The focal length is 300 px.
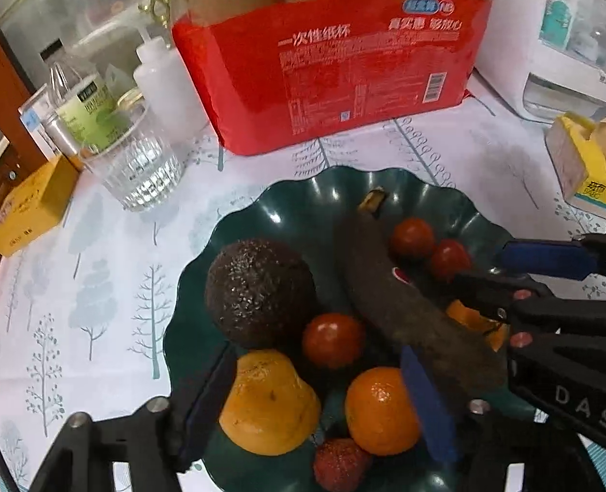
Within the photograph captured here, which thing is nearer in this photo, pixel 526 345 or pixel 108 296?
pixel 526 345

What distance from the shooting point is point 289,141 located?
0.884ft

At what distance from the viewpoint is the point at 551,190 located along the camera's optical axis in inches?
8.29

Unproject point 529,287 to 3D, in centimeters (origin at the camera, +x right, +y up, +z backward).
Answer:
(8.6, -1.4, -8.8)

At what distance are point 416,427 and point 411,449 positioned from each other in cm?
3.8

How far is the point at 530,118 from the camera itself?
0.259 metres

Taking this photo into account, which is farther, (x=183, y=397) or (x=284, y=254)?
(x=284, y=254)

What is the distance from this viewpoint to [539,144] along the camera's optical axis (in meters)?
0.243

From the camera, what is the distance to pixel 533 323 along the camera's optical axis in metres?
0.071

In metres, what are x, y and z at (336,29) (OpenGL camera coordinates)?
(0.022, 0.157, -0.172)

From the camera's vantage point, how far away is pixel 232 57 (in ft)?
0.567

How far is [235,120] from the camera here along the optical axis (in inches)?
9.19

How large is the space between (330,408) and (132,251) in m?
0.216

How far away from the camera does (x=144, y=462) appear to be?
4.9cm

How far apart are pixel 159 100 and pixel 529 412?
15.97 inches

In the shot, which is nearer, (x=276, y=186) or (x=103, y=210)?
(x=276, y=186)

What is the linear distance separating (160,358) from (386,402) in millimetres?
160
